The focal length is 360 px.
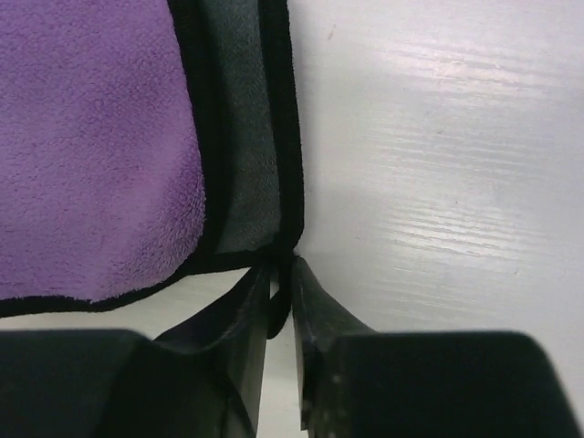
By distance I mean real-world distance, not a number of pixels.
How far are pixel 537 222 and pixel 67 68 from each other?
17.2 cm

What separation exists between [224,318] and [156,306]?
0.092 m

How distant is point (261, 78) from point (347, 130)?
35 millimetres

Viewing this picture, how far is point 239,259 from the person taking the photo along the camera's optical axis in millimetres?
140

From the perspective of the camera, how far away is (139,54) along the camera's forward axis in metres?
0.113

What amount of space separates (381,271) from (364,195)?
1.29 inches

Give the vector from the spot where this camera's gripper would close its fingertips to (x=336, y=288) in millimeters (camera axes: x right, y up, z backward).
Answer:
(23, -9, -2)

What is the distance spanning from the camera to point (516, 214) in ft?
0.437

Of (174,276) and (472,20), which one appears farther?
(174,276)

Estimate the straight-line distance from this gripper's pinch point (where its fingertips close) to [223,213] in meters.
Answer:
0.034

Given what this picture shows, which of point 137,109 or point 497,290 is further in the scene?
point 497,290

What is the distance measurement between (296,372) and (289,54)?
135mm

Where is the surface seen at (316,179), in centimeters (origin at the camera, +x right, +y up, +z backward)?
(0.8, 1.6, -13.7)

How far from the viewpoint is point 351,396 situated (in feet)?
0.108

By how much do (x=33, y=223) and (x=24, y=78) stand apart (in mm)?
50

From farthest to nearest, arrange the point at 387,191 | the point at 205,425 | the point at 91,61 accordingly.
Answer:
1. the point at 387,191
2. the point at 91,61
3. the point at 205,425

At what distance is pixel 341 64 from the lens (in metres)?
0.123

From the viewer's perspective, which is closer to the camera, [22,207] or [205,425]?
[205,425]

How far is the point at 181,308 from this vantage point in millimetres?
163

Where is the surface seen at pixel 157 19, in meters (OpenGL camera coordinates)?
(-0.042, 0.062, -0.110)

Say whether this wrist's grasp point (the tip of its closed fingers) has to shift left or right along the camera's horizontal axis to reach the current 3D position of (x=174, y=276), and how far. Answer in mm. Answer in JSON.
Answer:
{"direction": "left", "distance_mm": 42}

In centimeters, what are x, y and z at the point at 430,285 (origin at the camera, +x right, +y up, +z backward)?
(5.5, -2.6, -14.6)

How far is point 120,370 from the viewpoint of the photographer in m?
0.034

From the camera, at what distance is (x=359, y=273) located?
14.8 centimetres

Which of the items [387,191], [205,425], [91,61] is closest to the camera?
[205,425]

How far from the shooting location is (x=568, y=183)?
128mm

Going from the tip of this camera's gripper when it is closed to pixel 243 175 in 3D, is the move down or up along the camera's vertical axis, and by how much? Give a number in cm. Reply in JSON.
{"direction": "up", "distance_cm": 3.5}
